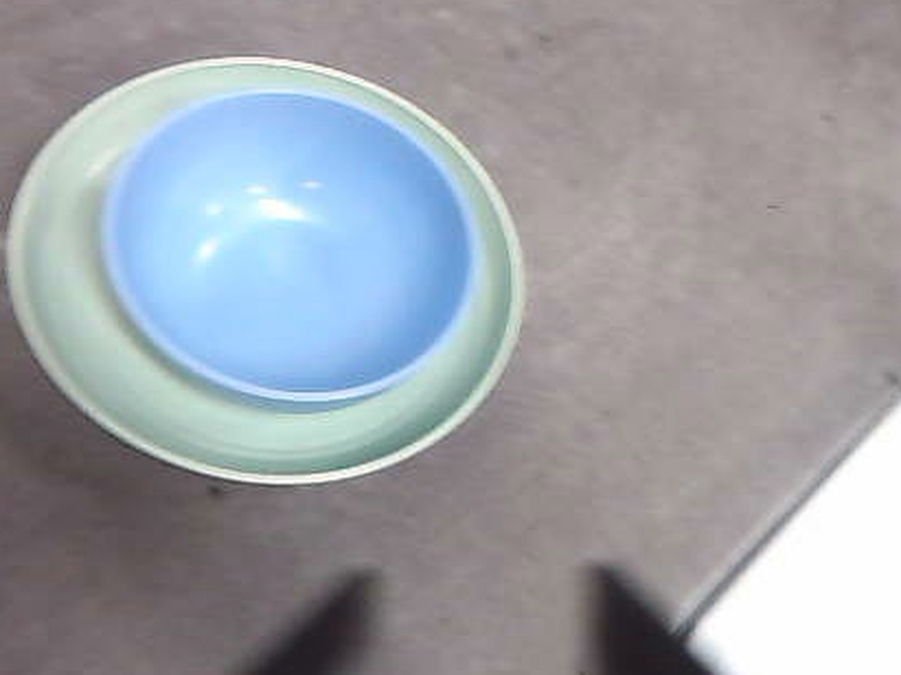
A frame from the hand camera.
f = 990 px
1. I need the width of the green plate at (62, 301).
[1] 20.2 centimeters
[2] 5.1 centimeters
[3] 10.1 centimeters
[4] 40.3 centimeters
[1]
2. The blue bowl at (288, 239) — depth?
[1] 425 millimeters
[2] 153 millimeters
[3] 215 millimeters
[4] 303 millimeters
[1]
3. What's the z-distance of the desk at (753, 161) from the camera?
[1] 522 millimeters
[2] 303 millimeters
[1]
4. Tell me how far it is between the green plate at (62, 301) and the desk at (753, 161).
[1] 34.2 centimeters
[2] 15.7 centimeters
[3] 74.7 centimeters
[1]
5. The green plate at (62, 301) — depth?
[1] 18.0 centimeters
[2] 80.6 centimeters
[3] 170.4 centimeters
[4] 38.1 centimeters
[4]
